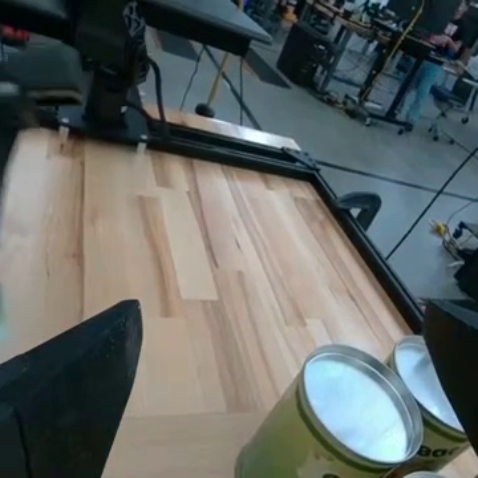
side-to-side offset of the can at 341,429 from fingertips
Around 0.032 metres to the right.
How far into the scene is the can at 341,429, counting from the camera?
It's about 0.199 metres away.
To line the tool tip up with the can at 341,429, do you move up or down in the image?
Down from the camera's view.
